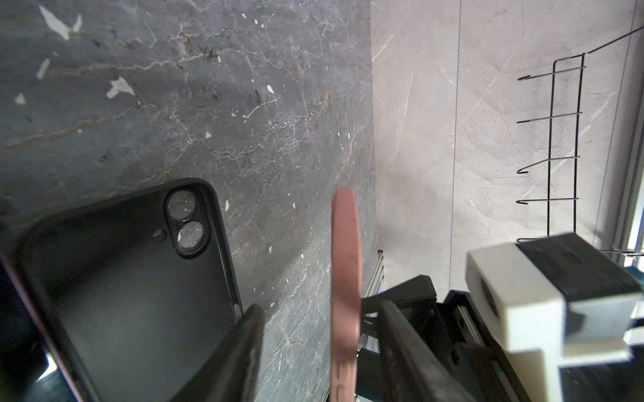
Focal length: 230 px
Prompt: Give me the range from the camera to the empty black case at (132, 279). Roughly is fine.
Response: 4in

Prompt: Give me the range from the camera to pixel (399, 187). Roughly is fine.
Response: 24in

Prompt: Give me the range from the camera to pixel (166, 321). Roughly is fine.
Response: 5in

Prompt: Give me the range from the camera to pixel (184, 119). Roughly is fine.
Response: 5in

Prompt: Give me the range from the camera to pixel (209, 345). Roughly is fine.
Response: 6in

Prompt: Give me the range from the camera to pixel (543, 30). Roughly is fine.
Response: 17in

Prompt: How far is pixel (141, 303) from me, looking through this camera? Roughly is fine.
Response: 4in

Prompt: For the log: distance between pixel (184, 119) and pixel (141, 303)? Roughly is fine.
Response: 4in

